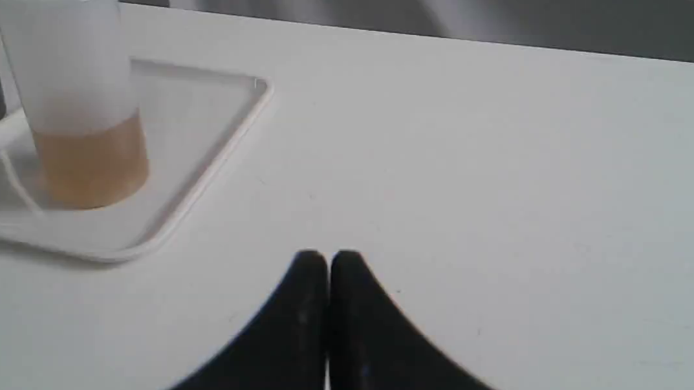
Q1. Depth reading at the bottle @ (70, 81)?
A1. That's 34.3 cm.

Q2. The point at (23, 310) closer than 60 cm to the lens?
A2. Yes

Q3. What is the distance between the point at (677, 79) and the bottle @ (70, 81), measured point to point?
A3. About 57.5 cm, straight-line.

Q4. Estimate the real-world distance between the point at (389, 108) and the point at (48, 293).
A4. It comes to 32.3 cm.

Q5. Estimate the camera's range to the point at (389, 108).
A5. Its depth is about 53.4 cm.

